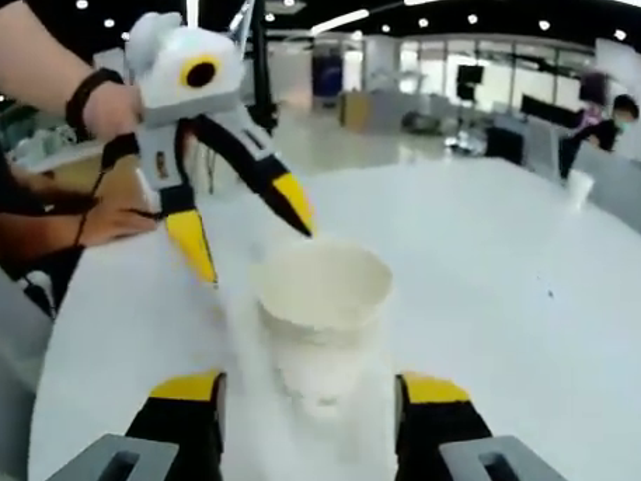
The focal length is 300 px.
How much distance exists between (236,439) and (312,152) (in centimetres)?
398.2

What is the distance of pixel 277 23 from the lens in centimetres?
457.8

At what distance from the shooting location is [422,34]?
4.332 meters

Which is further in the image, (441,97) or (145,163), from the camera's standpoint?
(441,97)

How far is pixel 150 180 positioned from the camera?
182 mm

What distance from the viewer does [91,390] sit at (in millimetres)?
182

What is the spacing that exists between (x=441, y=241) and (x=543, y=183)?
0.627 metres

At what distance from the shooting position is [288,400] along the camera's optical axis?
0.204 metres

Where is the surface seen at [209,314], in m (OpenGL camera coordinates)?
(-0.113, -0.076, -0.283)

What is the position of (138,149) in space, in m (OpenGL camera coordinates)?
(-0.141, 0.072, -0.192)

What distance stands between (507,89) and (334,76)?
322.6cm

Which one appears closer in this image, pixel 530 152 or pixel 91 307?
pixel 91 307

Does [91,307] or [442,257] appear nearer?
[91,307]

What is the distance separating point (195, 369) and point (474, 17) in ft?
20.258

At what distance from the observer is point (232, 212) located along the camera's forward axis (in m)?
0.496

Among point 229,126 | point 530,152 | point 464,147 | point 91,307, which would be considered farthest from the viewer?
point 464,147

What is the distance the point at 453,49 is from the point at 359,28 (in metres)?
1.801

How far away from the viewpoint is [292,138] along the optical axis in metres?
4.656

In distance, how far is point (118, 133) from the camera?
0.647 ft

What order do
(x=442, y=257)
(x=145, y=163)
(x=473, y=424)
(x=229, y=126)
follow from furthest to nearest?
(x=442, y=257) → (x=229, y=126) → (x=145, y=163) → (x=473, y=424)

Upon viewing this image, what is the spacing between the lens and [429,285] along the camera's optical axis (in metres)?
0.325

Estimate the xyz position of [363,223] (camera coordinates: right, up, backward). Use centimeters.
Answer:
(6.7, 2.6, -45.5)

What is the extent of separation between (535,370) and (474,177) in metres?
0.602
